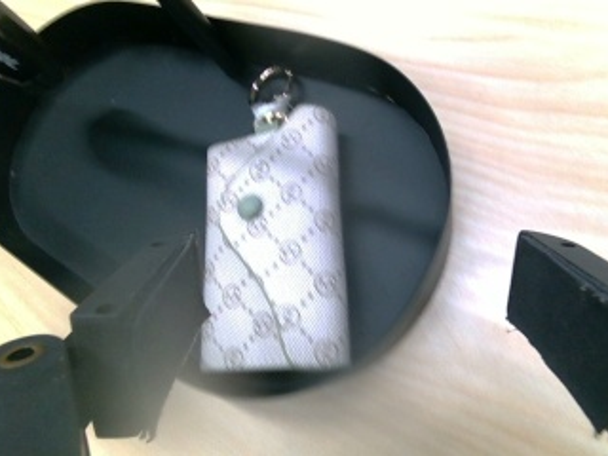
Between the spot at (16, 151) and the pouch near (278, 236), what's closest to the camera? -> the pouch near (278, 236)
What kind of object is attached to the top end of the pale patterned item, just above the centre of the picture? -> Ring
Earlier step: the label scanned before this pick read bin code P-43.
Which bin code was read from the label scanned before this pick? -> The bin code read from the label was P-43.
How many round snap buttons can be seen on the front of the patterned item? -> One
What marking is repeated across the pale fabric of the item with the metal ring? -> It has a repeated grey pattern of round, monogram-like emblems.
